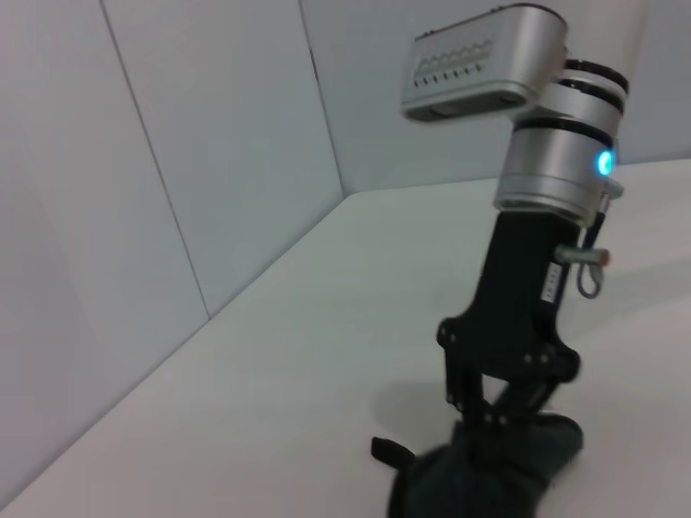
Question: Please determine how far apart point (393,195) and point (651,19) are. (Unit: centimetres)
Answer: 39.7

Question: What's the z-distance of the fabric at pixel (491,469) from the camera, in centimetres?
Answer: 33.8

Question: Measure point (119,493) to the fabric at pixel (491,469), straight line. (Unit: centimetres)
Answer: 27.7

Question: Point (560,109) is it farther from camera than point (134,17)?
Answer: No.

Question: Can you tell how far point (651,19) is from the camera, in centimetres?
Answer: 77.2

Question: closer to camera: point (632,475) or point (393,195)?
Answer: point (632,475)

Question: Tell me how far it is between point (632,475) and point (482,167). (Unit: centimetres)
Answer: 61.8

